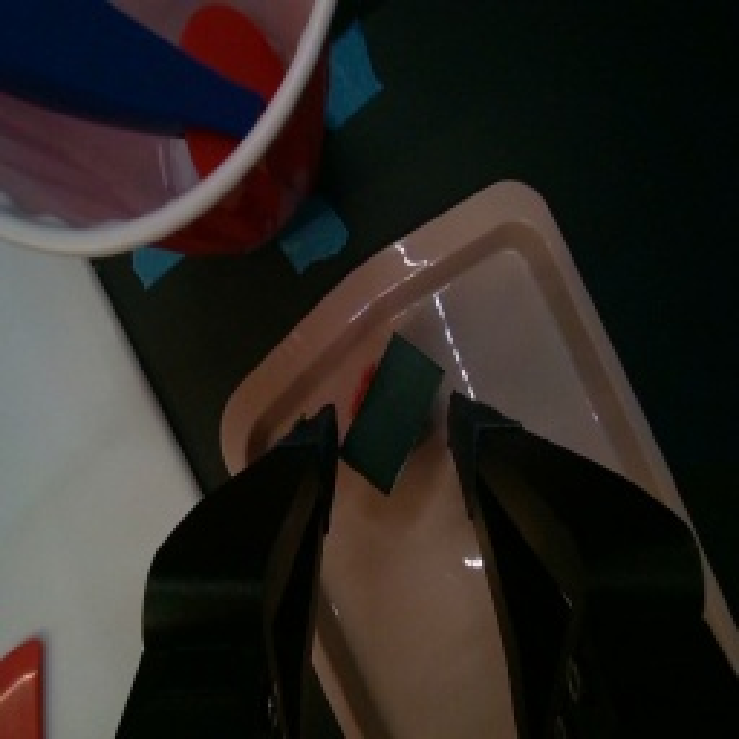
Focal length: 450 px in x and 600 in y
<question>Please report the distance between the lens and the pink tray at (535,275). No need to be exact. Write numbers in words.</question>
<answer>nineteen centimetres</answer>
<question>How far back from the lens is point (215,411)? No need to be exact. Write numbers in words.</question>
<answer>twenty centimetres</answer>
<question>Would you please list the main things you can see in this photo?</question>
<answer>I can see a dark two-fingered gripper, a pinkish tray with a small dark green rectangular piece, a red cup with a white rim holding a blue and red object, some blue tape, and part of a red object at the edge.</answer>
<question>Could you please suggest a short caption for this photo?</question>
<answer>Gripper reaching over a tray</answer>
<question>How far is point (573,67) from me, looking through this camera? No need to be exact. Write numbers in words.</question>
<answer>twenty centimetres</answer>
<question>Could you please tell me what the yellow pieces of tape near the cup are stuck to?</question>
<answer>The pieces of tape near the cup are blue rather than yellow, and they appear to be stuck to the dark surface around it.</answer>
